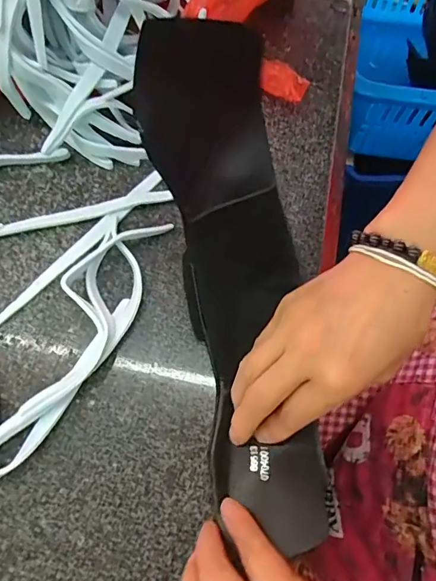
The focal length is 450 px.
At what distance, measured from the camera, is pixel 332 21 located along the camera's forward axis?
43.4 centimetres

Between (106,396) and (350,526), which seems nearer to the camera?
(106,396)

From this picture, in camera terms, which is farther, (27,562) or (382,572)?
(382,572)

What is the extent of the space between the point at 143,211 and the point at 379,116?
16.82 inches

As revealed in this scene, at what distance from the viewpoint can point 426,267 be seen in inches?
9.69

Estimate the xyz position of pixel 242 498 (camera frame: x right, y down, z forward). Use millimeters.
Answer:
(15, 128, 279)

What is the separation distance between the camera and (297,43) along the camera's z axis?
0.425m

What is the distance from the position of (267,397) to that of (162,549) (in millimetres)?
116

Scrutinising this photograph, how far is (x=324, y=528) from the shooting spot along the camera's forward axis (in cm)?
26.3

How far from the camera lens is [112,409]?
0.307 m

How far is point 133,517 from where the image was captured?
28.4cm

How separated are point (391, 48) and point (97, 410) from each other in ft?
2.717

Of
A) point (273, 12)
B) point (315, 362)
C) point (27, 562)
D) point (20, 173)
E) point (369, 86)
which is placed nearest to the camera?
point (315, 362)

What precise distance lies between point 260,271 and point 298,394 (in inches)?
3.35

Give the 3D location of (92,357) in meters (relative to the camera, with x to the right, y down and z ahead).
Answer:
(-0.084, 0.045, 0.304)

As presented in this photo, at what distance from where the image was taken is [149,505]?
0.938 ft

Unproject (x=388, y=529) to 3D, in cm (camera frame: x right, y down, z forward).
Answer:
(13.1, 18.3, 34.8)

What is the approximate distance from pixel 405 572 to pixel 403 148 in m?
0.581

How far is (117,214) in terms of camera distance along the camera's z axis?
35.3 centimetres

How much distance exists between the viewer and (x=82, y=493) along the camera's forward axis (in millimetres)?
289

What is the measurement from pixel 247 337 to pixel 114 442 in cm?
11.2

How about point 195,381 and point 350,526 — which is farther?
point 350,526

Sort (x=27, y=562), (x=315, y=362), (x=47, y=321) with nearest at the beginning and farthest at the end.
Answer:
1. (x=315, y=362)
2. (x=27, y=562)
3. (x=47, y=321)
